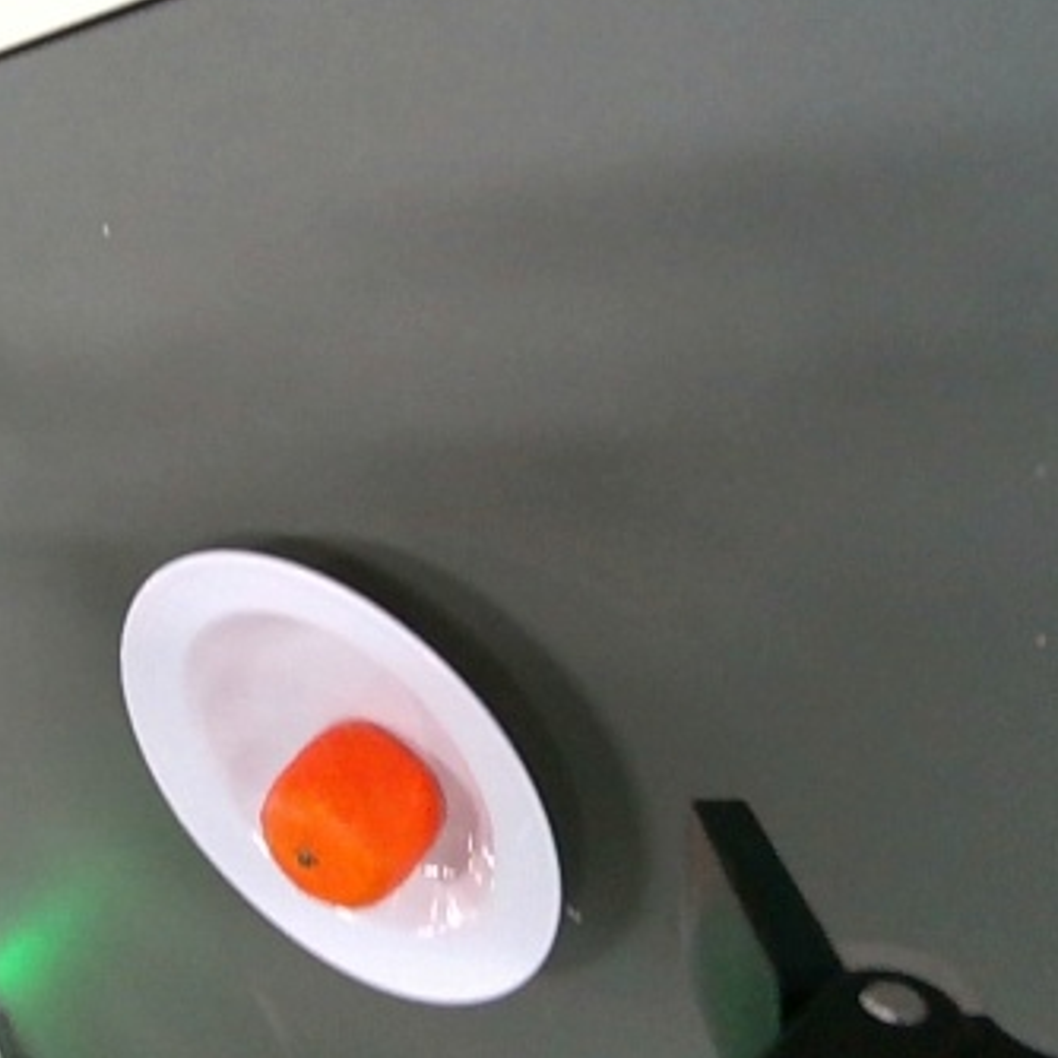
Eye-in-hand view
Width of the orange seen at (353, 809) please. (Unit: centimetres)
7.0 centimetres, roughly.
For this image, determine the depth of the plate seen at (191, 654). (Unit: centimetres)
I'd estimate 52.8 centimetres.
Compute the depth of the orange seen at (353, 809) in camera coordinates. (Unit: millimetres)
I'd estimate 473 millimetres.
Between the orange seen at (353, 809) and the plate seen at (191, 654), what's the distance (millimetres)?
Estimated: 102 millimetres.
